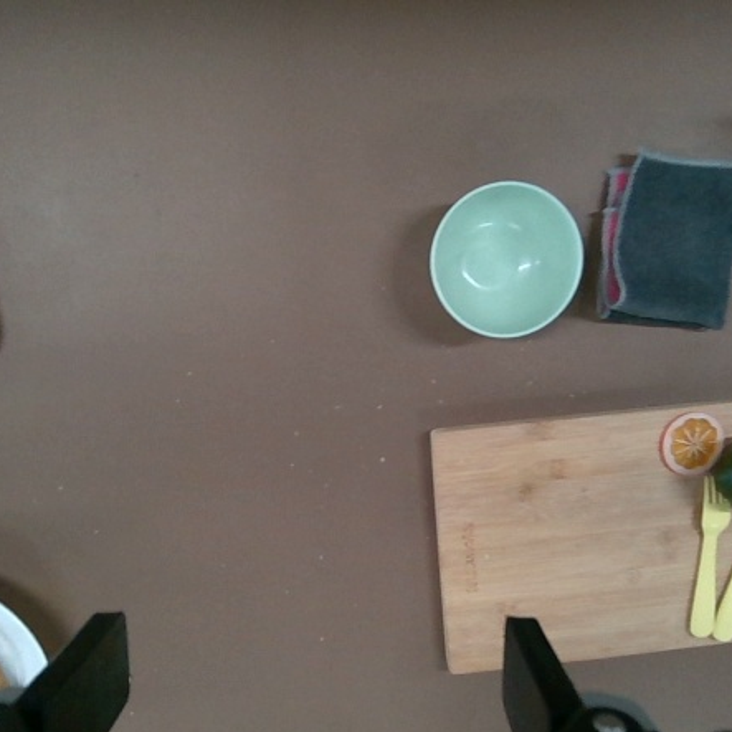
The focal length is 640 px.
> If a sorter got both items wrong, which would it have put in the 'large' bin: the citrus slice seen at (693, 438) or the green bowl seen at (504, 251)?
The citrus slice.
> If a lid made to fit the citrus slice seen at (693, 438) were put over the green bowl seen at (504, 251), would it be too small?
Yes.
